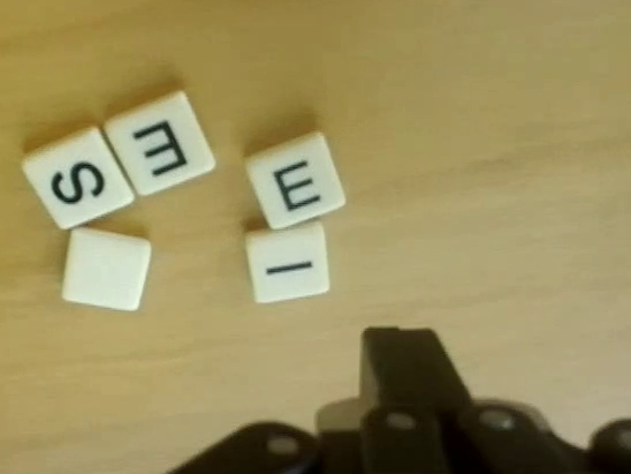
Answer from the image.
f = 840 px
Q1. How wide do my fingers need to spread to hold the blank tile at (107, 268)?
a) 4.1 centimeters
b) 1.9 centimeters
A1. b)

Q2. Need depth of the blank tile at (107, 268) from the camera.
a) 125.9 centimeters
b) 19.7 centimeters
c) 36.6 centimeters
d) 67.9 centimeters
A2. b)

